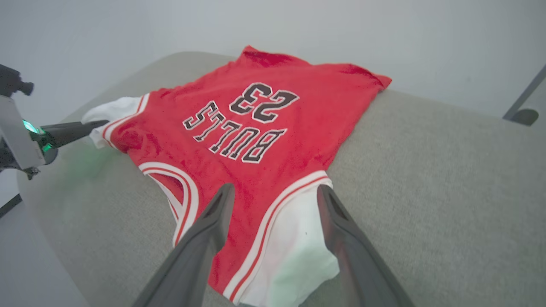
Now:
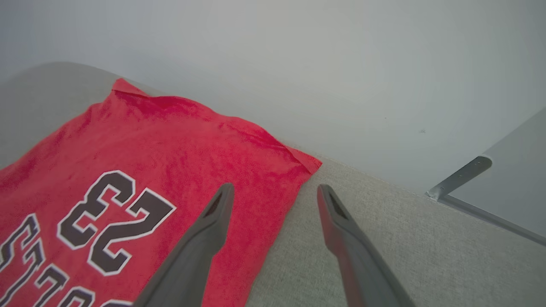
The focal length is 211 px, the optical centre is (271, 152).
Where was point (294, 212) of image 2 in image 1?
[377, 103]
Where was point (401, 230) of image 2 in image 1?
[459, 112]
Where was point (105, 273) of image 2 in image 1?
[263, 121]
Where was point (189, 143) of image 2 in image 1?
[299, 73]
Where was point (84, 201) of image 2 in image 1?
[242, 96]
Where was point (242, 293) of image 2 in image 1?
[352, 128]
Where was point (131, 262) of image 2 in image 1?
[279, 117]
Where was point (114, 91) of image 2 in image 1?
[244, 53]
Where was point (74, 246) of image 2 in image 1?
[241, 113]
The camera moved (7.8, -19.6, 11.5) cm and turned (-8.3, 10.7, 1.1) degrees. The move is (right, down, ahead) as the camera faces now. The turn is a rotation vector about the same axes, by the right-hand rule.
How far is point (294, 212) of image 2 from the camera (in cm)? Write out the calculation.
In image 1: (377, 103)
Lens distortion: small
Corrected for the turn = (377, 103) rotated by (8.3, -10.7, -1.1) degrees = (334, 73)
Parallax in y = 73 - 212 = -139 px
Pixels from centre = 73 - 152 = -79 px
Depth = (focal length · move down - pixels from centre · move ahead) / parallax = (211 · (-19.6) - (-79) · 11.5) / (-139) = (-4135.6 - (-908.5)) / (-139) = -3227.1 / (-139) = 23.2 cm
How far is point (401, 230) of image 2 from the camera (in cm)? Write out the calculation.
In image 1: (459, 112)
Lens distortion: too large to triangulate
Estimated depth ≈ 22.6 cm
